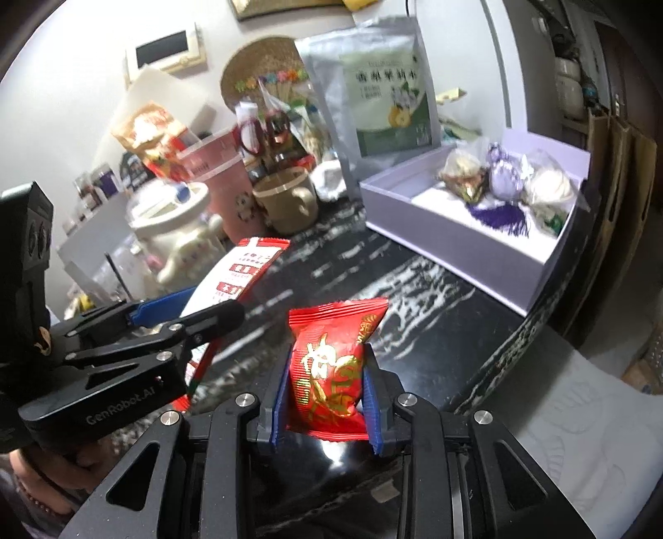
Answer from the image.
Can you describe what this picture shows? A black gripper holds a small red packet above a dark marble-patterned counter crowded with a mug, containers, packages and an open purple box, while another gripper at the left holds a red and white packet.
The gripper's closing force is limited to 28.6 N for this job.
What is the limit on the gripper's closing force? The gripper's closing force is limited to 28.6 N.
Between the small red pouch at (327, 365) and pixel (318, 432), what's the distance? No need to be exact. 3 centimeters
Give the 3D distance separating pixel (297, 482) and pixel (426, 484). No need to be exact. 13 centimeters
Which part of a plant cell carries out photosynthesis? The chloroplast
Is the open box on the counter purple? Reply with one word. Yes
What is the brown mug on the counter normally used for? It is normally used for drinking hot drinks such as coffee or tea.
